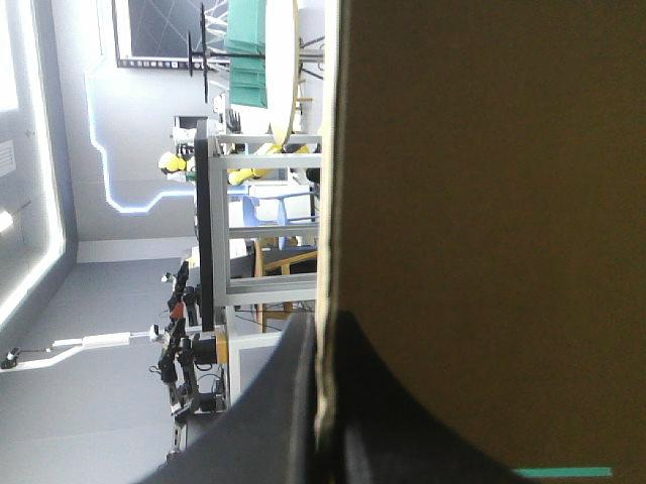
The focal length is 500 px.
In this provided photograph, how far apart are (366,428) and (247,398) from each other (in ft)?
0.066

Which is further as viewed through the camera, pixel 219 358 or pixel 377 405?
pixel 219 358

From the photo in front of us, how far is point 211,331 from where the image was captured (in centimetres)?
200.9

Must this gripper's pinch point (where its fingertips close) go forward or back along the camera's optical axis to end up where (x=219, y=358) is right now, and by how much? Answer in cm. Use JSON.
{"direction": "forward", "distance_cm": 198.0}

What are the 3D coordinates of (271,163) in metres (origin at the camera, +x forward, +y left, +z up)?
(2.005, 0.193, 0.215)

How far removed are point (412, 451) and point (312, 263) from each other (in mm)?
3837

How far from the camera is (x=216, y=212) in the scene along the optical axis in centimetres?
193.5

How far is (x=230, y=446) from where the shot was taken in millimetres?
66

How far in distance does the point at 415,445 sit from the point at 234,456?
0.077 feet

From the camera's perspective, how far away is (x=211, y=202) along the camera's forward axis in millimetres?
1912

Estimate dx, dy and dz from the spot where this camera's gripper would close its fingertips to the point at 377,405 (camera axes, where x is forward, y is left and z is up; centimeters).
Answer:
(-4.3, -0.7, 0.3)

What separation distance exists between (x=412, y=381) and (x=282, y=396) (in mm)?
61

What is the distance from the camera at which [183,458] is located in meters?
0.064

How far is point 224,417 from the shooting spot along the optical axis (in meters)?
0.075

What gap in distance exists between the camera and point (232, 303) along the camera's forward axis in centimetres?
207.6

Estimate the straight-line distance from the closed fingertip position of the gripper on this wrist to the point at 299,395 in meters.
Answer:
0.040

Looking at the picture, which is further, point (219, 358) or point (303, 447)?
point (219, 358)

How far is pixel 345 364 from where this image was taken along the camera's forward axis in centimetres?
9.1

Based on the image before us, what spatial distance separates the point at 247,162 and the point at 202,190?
210 mm

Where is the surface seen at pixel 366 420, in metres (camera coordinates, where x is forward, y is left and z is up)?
(0.073, -0.007, -0.030)

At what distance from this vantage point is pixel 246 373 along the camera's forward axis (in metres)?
2.157

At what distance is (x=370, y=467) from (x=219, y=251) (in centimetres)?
196.5

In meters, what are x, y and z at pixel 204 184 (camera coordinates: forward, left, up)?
(1.855, 0.426, 0.123)
